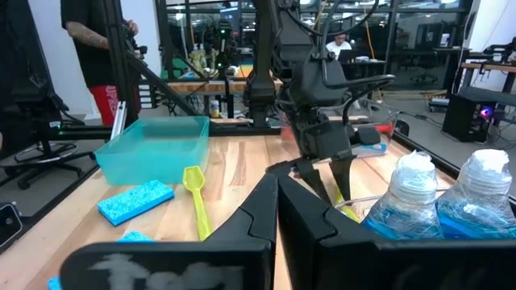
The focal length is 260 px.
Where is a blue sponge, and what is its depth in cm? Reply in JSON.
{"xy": [130, 204], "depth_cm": 41.1}
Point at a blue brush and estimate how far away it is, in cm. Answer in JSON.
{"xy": [133, 234], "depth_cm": 34.5}
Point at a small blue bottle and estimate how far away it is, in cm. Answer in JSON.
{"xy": [401, 218], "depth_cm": 18.9}
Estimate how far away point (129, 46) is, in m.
0.678
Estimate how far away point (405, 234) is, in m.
0.188
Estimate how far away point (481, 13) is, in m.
3.497
